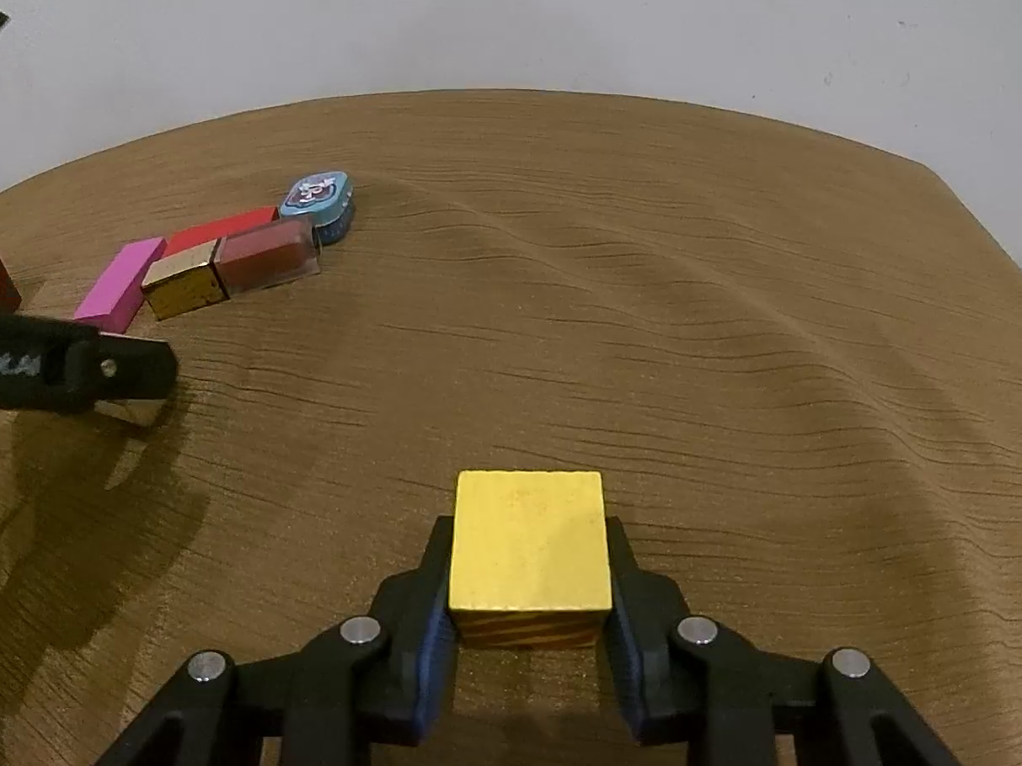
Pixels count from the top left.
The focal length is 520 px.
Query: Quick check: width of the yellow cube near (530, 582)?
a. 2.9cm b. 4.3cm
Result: a
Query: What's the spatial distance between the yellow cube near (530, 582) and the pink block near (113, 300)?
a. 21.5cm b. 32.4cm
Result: a
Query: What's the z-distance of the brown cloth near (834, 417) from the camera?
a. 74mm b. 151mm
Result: b
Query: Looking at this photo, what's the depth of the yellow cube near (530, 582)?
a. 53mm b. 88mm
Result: b
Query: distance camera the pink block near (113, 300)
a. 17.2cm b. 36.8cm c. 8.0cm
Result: a
